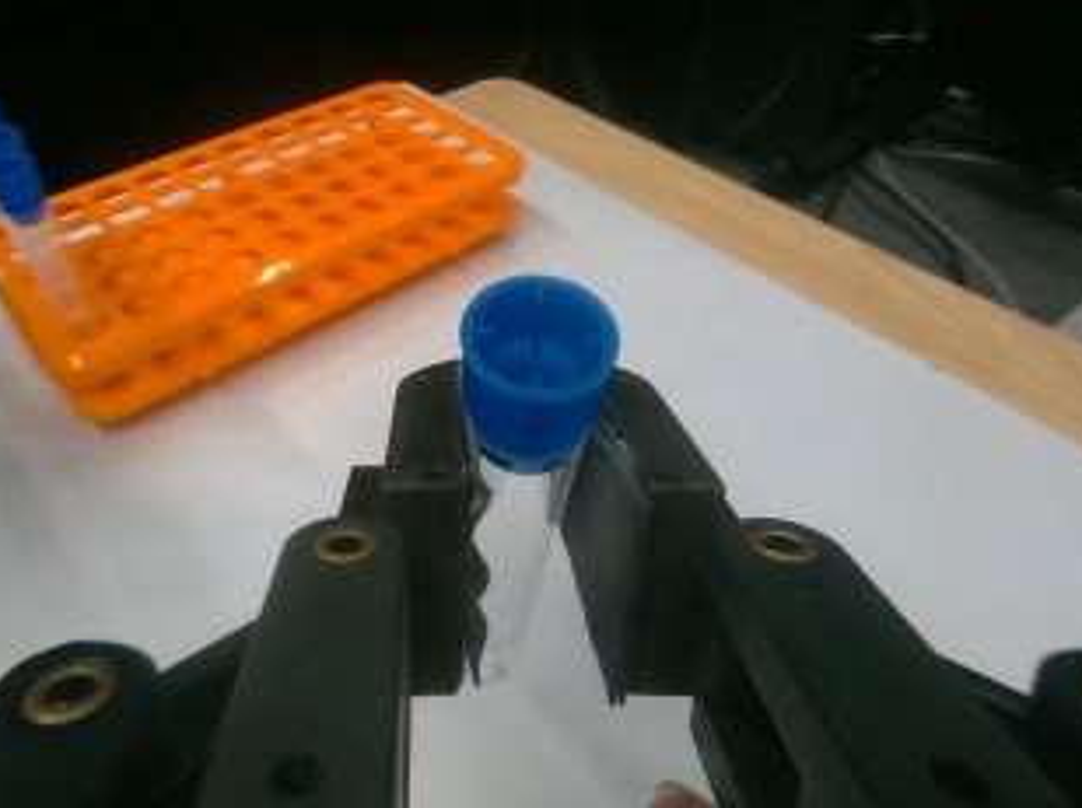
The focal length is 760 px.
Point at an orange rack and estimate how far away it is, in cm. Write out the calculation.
Pixel: (246, 236)
Edge pixels: (23, 331), (511, 148)
Size in the image = sqrt((511 - 23)^2 + (331 - 148)^2) = 521 px
Real size ≈ 23.9 cm
Depth = focal length * real size / size in the image = 760 * 23.9 / 521 = 34.9 cm
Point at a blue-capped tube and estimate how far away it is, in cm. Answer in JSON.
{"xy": [541, 334], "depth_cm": 7.3}
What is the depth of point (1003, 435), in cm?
30.6
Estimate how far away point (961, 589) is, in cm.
25.9
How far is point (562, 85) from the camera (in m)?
1.496
